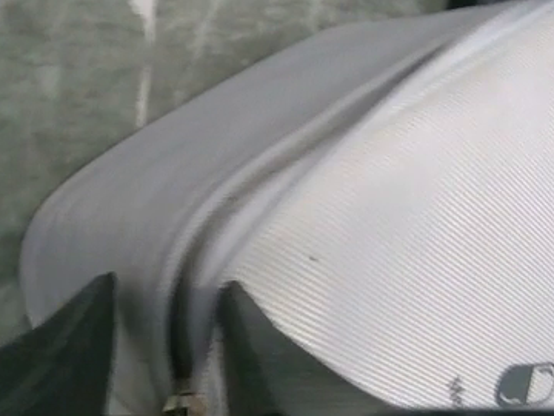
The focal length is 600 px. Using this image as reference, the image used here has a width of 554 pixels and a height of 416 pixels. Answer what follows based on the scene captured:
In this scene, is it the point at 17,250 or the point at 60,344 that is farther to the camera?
the point at 17,250

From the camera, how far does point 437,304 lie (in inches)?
7.89

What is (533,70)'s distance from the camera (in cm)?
22.0

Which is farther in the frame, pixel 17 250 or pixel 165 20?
pixel 165 20

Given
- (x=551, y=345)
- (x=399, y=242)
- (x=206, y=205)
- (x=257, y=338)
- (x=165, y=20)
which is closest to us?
(x=257, y=338)

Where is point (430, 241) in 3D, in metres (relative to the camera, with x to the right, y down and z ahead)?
(0.046, 0.010, 0.193)

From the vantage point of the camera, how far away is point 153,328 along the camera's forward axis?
0.461 feet

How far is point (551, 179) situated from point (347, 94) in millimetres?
99

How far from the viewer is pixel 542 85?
0.225m

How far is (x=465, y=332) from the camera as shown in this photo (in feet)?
0.703

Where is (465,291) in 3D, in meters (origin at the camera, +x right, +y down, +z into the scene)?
(0.062, 0.028, 0.209)

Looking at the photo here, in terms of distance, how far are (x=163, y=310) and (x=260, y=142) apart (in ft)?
0.184

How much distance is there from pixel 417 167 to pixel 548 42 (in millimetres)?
80

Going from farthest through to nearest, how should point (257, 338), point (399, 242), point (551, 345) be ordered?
point (551, 345) → point (399, 242) → point (257, 338)

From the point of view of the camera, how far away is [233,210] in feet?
0.486

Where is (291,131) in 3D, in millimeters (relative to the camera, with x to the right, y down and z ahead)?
(4, -21, 169)

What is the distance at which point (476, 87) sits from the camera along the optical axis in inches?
7.94

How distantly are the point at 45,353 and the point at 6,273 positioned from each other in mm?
117

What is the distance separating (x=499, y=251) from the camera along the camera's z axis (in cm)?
22.0

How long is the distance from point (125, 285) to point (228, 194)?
0.035m

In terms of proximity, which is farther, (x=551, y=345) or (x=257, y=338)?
(x=551, y=345)

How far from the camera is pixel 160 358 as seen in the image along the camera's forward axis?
0.461 ft

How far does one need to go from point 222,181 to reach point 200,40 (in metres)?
0.104
